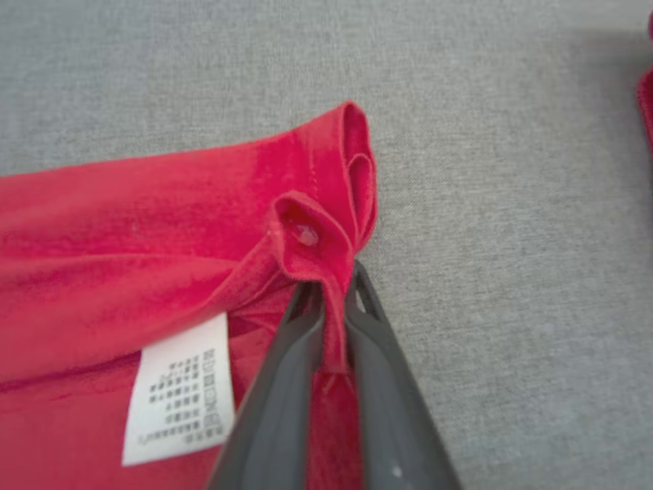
Check whether the distance from the camera to point column 490, row 224 is below 60mm. Write 1 for yes and 0 for no.

0

Give me the range from the camera to point column 189, row 62.

Approximately 139mm.

Distance of point column 642, row 418 from the lens?

It's roughly 105mm from the lens.

Is point column 15, row 222 less than 52mm away from where the picture was taken? Write 1 for yes and 0 for no.

0

Tell me how far into the scene point column 437, row 259 sits, measured from the camera.

Its depth is about 115mm.

Less than 230mm between the lens and point column 629, row 399? Write 1 for yes and 0 for no.

1

depth of point column 59, row 298

Around 106mm.

